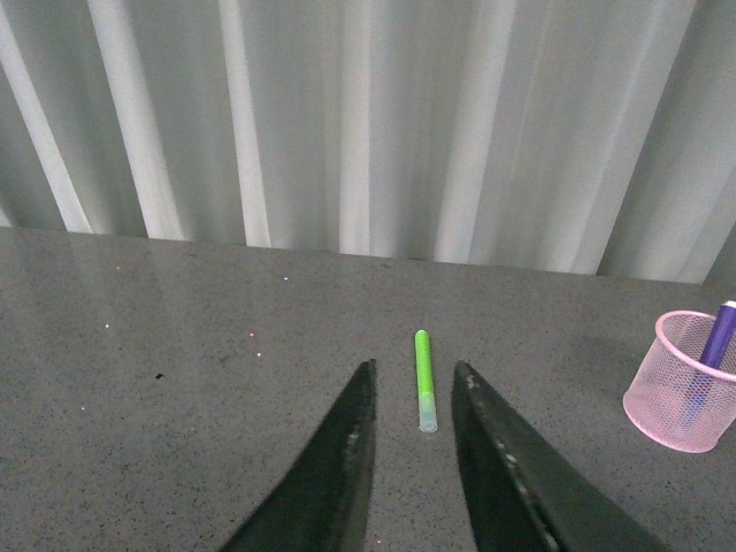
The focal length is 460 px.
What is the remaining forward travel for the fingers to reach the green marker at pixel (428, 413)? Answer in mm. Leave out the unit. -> 229
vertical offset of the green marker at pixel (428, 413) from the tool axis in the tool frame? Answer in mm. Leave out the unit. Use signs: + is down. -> 247
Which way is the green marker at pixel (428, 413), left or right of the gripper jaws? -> right
